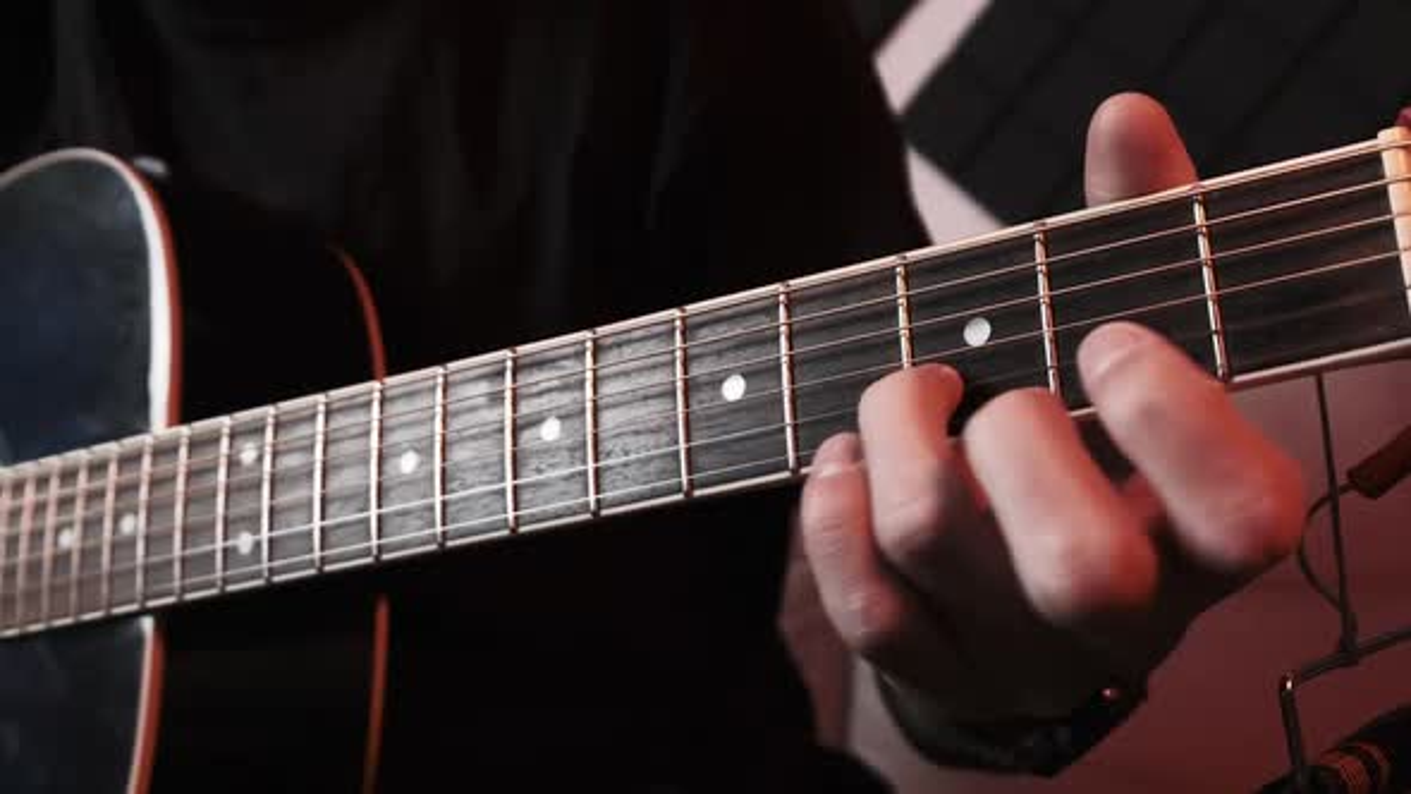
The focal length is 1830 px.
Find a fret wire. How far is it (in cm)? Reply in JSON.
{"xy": [1211, 285], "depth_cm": 36.9}
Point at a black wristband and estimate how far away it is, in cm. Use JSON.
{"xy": [1015, 733], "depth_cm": 43.0}
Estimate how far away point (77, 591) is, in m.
0.547
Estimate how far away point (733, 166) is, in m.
0.579
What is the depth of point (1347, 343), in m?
0.355
